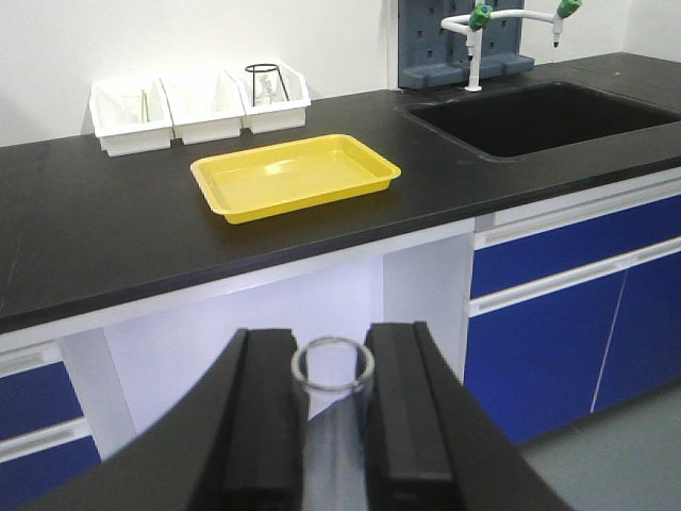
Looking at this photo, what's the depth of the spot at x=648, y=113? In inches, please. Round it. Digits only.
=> 49
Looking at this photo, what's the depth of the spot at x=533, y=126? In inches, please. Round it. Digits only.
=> 59
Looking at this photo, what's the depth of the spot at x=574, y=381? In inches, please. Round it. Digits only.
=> 48
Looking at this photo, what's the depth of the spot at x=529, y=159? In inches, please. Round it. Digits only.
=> 39
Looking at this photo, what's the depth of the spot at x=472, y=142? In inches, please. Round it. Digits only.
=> 57
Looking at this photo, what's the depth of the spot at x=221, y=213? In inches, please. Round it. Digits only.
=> 32
